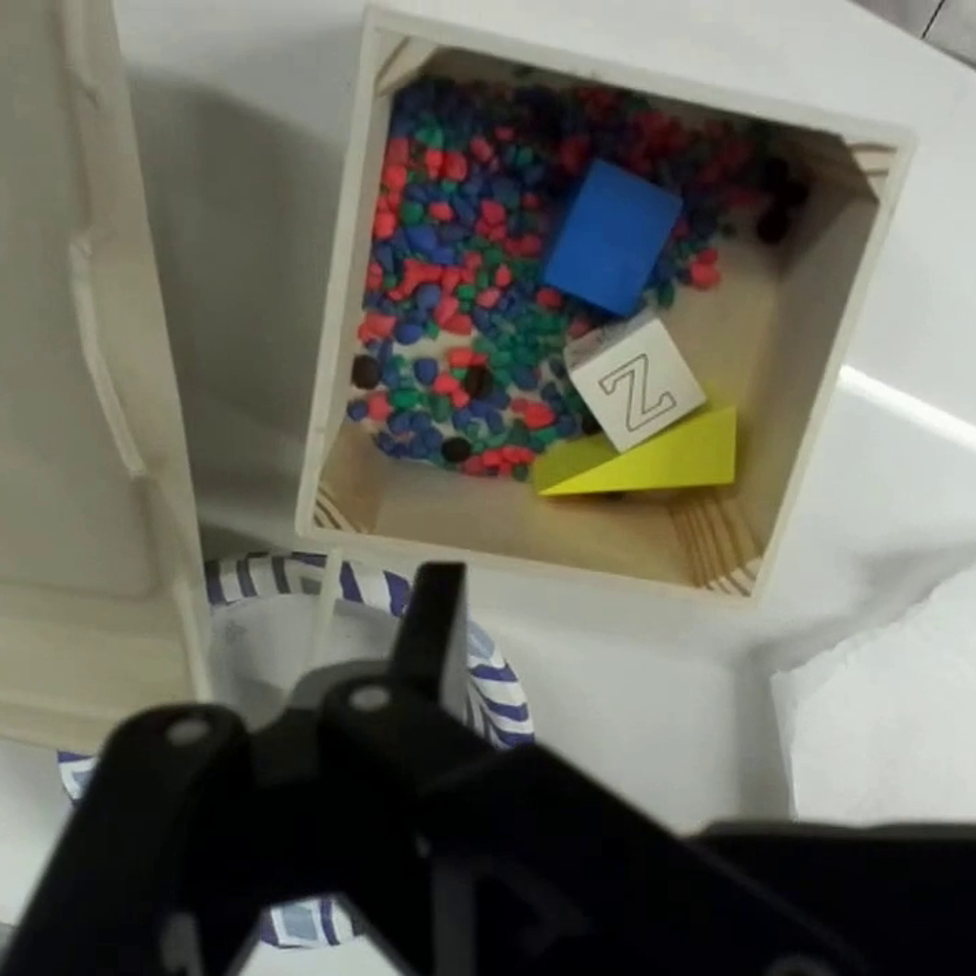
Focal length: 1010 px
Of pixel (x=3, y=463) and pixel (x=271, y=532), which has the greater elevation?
pixel (x=3, y=463)
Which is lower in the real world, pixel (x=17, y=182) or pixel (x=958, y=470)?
pixel (x=958, y=470)
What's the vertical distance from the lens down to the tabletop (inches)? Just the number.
12.1
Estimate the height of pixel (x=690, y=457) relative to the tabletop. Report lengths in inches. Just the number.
1.2
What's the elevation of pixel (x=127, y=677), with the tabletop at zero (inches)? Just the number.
1.7
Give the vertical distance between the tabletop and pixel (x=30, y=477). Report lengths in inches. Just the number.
1.2
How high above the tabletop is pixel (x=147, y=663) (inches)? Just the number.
1.6
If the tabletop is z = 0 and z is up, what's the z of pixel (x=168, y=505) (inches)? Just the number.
3.0
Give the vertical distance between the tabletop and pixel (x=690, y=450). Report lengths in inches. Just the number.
1.2
